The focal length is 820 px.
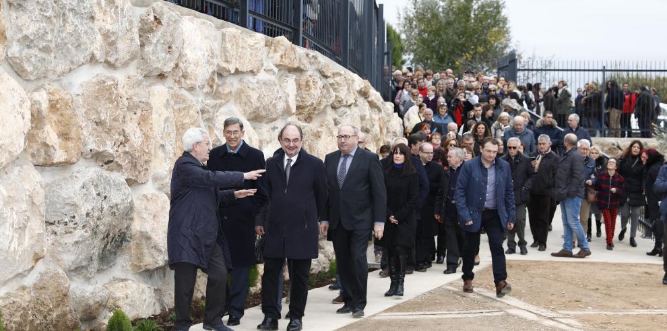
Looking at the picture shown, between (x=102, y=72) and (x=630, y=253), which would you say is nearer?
(x=102, y=72)

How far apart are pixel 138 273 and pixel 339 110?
5.36 meters

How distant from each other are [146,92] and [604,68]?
2033 cm

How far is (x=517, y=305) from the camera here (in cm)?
882

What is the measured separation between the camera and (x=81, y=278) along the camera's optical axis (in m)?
6.41

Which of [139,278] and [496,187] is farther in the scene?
[496,187]

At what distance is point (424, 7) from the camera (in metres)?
43.2

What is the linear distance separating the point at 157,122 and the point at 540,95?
2053 centimetres

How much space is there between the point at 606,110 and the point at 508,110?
5.99m

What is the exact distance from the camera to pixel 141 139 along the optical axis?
6.99 meters

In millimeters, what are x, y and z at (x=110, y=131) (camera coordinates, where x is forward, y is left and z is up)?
(6582, 1781, 269)

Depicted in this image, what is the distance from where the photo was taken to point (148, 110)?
23.3 feet

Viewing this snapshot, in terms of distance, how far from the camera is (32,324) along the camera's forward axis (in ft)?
18.7

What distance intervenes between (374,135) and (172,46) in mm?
6949

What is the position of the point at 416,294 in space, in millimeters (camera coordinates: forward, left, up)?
(9422, -945, -1481)

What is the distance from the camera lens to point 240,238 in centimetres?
765

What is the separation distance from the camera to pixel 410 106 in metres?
18.8

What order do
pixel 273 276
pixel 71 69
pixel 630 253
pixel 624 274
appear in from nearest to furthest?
pixel 71 69 < pixel 273 276 < pixel 624 274 < pixel 630 253

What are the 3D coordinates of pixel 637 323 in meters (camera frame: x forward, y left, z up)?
(8.02, -2.96, -1.54)

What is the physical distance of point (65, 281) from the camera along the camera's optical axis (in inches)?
238

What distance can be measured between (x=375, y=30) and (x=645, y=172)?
19.9 feet

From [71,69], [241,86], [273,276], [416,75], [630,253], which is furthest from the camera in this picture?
[416,75]

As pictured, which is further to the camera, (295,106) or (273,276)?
(295,106)
